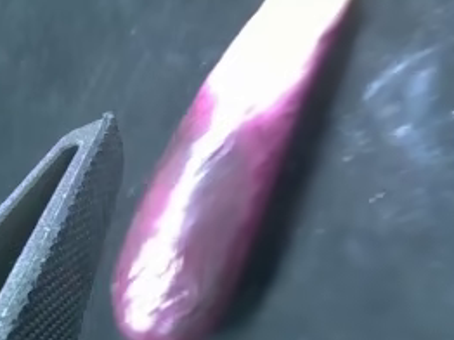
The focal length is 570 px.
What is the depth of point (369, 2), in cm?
21.8
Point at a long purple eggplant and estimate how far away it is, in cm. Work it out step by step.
Location: (200, 214)
Opposite edges: (190, 110), (284, 148)
Size in the image = √((284 − 190)² + (148 − 110)²) = 101 px
Real size ≈ 3.6 cm
Depth = focal length × real size / size in the image = 570 × 3.6 / 101 = 20.3 cm
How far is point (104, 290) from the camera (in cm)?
23.5
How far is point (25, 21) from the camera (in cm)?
25.6
